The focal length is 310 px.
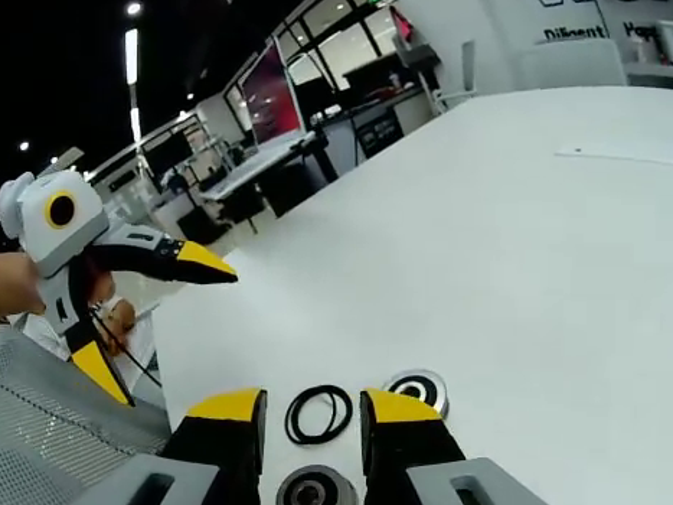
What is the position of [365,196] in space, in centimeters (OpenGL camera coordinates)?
(4.9, 9.2, -50.2)

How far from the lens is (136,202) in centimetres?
388.4

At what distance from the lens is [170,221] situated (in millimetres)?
3288

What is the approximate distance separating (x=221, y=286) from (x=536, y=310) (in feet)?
1.334

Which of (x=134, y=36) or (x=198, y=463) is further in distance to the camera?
(x=134, y=36)

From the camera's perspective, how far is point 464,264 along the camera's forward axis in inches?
10.19

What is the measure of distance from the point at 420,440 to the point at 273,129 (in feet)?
2.584

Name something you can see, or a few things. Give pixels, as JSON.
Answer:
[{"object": "ring", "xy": [317, 413]}]

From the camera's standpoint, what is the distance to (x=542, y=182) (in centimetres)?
30.6

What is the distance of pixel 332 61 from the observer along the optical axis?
363.2 cm

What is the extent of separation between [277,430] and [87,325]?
15.3cm

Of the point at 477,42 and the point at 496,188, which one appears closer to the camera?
the point at 496,188

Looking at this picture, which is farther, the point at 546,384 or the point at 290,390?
the point at 290,390

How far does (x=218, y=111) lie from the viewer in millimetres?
4482

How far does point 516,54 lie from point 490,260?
2100mm

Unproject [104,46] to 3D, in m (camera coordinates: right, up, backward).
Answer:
(-2.216, 1.991, -1.800)

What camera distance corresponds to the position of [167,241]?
211 mm

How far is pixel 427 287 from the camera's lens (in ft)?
0.842
